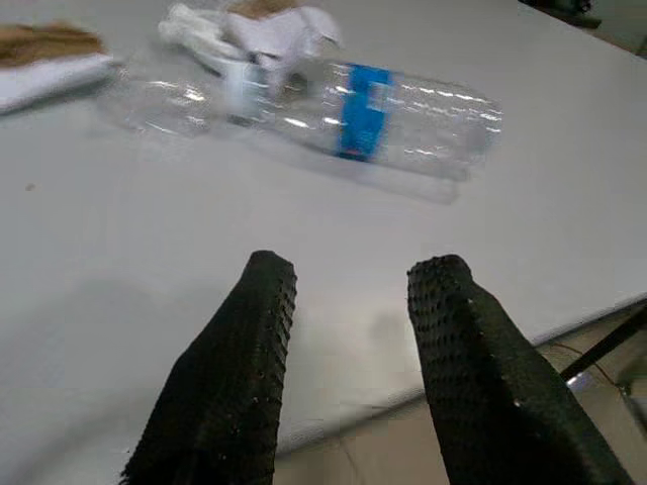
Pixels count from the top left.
| width across the bottle located at (354, 111) | 5 cm |
| the bottle located at (354, 111) camera distance | 22 cm |
| the bottle located at (354, 111) long side | 12 cm |
